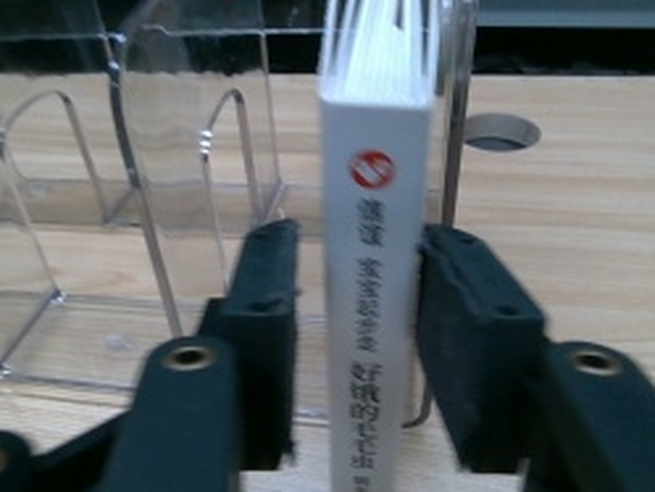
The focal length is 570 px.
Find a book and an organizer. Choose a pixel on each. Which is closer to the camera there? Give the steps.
Book: at (388, 143), depth ≈ 7.8 cm
Organizer: at (40, 148), depth ≈ 36.9 cm
Comparison: 7.8 < 36.9
Answer: book
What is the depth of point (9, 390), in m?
0.216
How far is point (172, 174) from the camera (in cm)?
16.9
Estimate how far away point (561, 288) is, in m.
0.235
